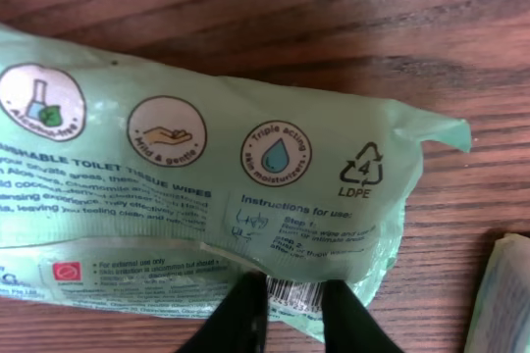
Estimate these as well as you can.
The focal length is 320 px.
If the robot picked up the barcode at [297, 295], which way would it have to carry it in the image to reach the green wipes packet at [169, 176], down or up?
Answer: up
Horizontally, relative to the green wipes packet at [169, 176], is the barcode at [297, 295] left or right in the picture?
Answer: right
